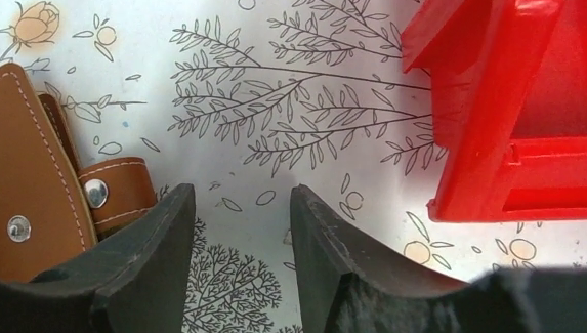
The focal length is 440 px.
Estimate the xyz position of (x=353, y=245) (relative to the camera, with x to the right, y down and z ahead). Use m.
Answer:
(0.012, 0.016, 0.096)

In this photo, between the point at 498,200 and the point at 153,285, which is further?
the point at 498,200

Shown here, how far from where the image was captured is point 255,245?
6.07 inches

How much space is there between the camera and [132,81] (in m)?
0.159

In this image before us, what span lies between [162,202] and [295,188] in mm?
45

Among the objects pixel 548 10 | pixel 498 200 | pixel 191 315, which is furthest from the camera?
pixel 191 315

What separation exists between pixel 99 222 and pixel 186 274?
0.119ft

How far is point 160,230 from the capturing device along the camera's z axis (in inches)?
3.94

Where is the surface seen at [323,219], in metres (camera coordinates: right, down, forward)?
(0.007, 0.013, 0.112)

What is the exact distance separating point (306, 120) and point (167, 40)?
60 millimetres

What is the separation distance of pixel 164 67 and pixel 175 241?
7.8 centimetres

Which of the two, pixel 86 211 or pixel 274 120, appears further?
pixel 274 120

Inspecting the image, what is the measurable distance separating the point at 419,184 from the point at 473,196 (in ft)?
0.130

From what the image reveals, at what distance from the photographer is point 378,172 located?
6.18 inches

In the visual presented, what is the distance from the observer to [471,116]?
101mm

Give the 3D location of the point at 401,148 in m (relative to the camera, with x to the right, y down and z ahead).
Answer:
(0.037, -0.007, 0.158)

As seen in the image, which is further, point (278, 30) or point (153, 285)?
point (278, 30)

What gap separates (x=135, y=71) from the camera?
0.159 m

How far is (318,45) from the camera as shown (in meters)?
0.161

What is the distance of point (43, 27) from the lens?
0.526 feet

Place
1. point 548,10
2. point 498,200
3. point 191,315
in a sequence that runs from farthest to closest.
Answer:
point 191,315 → point 498,200 → point 548,10

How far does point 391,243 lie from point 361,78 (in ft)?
0.190

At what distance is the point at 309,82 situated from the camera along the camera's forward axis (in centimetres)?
16.0
